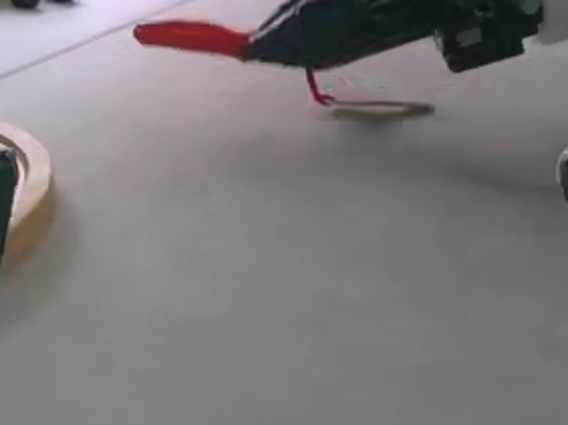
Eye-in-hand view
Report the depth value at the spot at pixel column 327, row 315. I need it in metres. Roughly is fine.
0.25 m
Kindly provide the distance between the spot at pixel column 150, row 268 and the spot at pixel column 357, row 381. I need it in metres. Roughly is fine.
0.09 m
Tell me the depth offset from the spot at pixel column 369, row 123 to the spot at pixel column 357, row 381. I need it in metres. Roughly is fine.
-0.15 m
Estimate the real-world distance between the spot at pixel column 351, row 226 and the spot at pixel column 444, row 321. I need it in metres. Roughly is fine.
0.06 m
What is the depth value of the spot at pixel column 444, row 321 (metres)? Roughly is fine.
0.25 m
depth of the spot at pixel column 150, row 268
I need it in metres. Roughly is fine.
0.27 m
